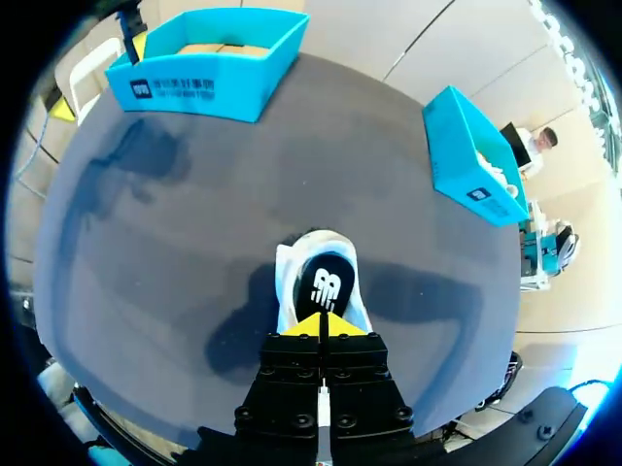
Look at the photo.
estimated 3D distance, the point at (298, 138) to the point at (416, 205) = 269 millimeters.
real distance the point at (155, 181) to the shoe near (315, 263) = 296 millimeters.
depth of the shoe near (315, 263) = 208 millimeters.
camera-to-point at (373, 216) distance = 353 millimeters.
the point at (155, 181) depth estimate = 242 millimeters.
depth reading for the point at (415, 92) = 571 millimeters.
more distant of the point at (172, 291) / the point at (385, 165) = The point at (385, 165).
